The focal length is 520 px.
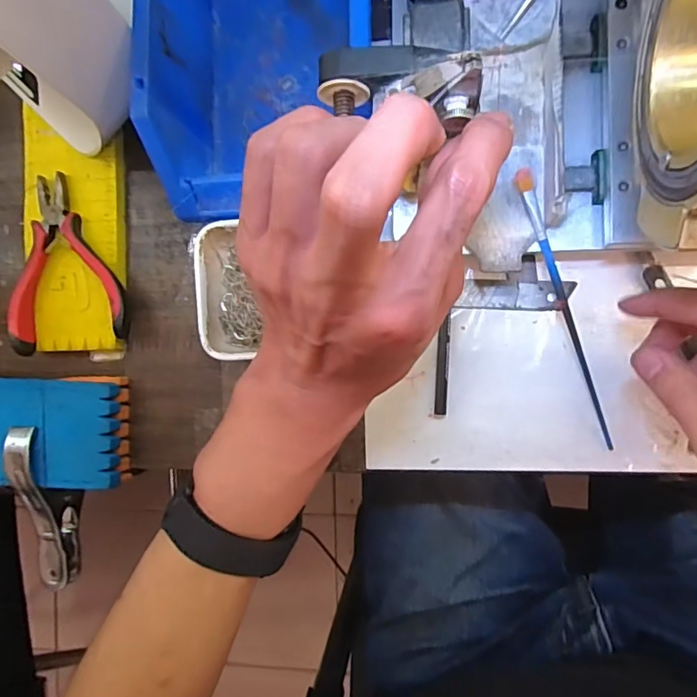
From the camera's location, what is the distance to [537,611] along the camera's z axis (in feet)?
1.342

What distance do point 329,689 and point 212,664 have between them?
0.740 ft

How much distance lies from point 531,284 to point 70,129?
1.019 ft

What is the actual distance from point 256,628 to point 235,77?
115.4cm

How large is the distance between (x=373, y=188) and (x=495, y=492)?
0.350m

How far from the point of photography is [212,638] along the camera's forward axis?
253mm

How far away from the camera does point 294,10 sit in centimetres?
32.9

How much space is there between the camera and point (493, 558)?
0.421 m

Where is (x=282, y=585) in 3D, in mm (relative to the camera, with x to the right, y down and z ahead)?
(-150, 537, 1183)

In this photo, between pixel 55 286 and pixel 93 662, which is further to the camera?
pixel 55 286

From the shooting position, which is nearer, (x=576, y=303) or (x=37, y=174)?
(x=576, y=303)

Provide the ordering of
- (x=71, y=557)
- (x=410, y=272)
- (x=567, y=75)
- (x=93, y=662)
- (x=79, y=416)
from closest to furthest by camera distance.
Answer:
(x=410, y=272), (x=93, y=662), (x=567, y=75), (x=79, y=416), (x=71, y=557)

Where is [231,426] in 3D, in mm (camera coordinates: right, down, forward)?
(-53, 36, 236)

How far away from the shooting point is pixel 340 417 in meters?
0.226

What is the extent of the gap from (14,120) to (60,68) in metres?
0.129

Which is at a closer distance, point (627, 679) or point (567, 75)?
point (567, 75)

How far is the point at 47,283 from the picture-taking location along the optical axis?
1.145 ft

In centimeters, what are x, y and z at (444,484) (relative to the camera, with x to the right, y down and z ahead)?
(7.4, 10.4, 40.1)

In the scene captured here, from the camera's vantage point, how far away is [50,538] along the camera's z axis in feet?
1.165

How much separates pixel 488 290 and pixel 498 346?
34mm

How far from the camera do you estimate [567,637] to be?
39.4cm

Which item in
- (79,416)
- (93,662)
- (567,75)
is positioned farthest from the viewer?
(79,416)

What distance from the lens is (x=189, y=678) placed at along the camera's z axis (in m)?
0.254
